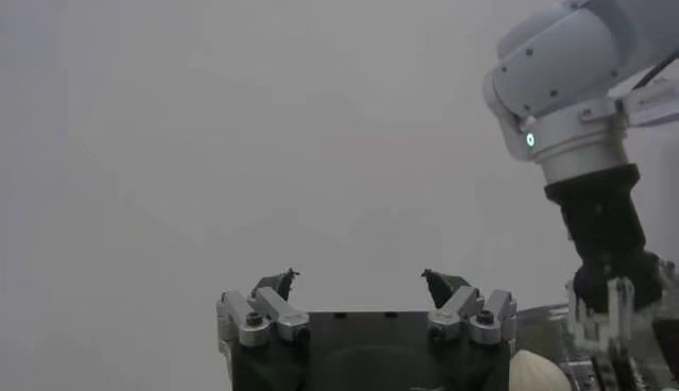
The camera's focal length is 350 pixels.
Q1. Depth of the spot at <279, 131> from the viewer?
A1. 69.0 cm

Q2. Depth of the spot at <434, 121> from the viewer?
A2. 73.8 cm

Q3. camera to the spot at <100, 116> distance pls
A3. 65.1 cm

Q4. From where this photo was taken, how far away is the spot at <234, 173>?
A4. 67.1 cm

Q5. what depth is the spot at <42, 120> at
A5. 63.7 cm

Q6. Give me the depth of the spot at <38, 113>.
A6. 63.7 cm

